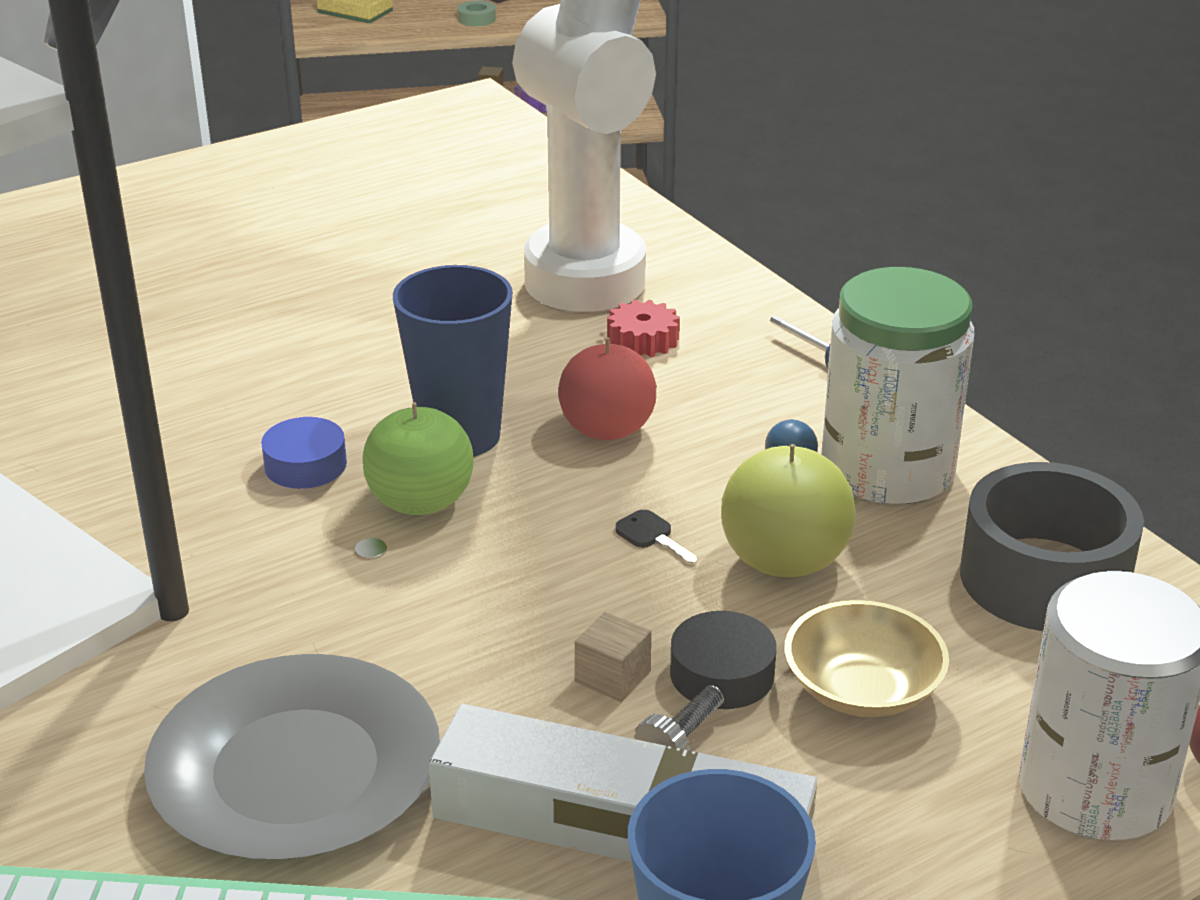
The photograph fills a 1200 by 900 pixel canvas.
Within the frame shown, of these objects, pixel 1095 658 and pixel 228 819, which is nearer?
pixel 1095 658

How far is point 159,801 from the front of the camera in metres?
0.857

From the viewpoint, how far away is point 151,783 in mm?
867

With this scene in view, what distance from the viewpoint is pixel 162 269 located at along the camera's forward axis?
132.2 centimetres

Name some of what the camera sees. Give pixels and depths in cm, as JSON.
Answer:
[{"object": "cap", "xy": [723, 657], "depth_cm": 93.2}, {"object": "cup", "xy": [457, 350], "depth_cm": 106.6}]

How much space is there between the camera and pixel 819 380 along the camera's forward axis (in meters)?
1.195

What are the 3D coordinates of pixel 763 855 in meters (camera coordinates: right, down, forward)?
(0.070, 0.175, 0.777)

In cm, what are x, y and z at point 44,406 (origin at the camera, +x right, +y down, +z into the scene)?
(-36.0, -2.8, 116.9)

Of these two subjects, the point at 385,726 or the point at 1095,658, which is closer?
the point at 1095,658

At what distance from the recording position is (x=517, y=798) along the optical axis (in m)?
0.842

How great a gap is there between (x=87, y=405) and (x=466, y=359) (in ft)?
0.895

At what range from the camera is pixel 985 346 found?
2658 mm

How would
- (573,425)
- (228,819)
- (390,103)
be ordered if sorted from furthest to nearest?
(390,103), (573,425), (228,819)

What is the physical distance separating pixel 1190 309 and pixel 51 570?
7.012ft

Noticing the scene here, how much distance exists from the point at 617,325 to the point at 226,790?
0.466 m

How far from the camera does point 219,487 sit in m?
1.094

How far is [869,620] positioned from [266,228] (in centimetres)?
63.0

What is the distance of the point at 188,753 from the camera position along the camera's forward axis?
88.9cm
